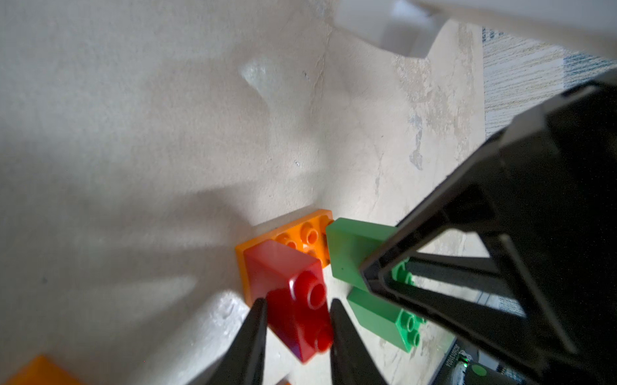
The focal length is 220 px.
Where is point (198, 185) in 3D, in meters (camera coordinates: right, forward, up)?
(-0.048, 0.093, 0.003)

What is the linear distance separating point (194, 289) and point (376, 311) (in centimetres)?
11.3

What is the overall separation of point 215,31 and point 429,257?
0.144 meters

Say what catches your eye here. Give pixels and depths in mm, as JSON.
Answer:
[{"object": "red brick", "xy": [285, 268], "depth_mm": 85}]

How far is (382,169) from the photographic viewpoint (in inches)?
7.49

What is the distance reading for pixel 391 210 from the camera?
0.200 metres

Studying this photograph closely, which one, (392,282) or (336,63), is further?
(336,63)

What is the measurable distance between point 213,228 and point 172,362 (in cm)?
5.2

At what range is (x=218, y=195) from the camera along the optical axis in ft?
0.324

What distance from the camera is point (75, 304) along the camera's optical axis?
0.070 meters

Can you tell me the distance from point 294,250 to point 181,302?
51mm

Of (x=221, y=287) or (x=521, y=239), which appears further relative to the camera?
(x=221, y=287)

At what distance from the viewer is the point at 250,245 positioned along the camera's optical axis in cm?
10.7

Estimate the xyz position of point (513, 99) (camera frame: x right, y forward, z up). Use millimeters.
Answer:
(408, 451, 174)

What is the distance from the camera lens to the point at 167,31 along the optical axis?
83mm

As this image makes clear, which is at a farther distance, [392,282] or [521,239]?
[392,282]

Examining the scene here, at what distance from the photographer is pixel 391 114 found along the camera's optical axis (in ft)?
0.655

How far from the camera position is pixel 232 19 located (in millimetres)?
100
